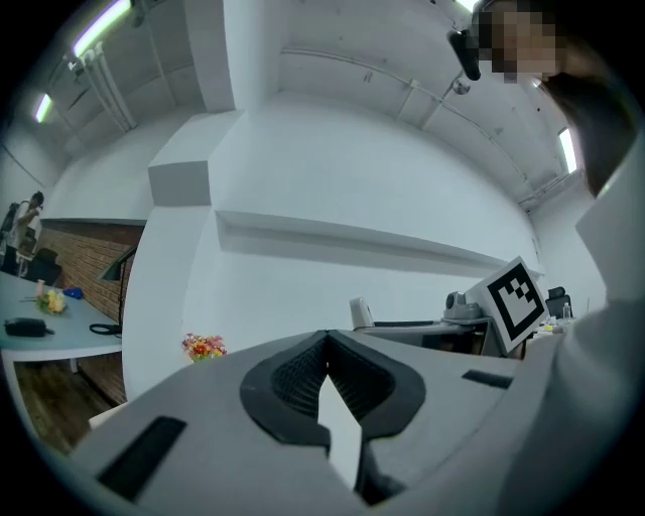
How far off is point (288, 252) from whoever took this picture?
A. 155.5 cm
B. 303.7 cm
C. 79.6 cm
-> C. 79.6 cm
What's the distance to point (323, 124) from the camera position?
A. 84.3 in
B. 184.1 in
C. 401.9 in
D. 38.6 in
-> D. 38.6 in
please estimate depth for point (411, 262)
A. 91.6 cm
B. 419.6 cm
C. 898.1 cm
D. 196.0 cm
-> A. 91.6 cm
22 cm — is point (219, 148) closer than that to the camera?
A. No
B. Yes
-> A. No
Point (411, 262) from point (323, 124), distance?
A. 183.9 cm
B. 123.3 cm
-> B. 123.3 cm
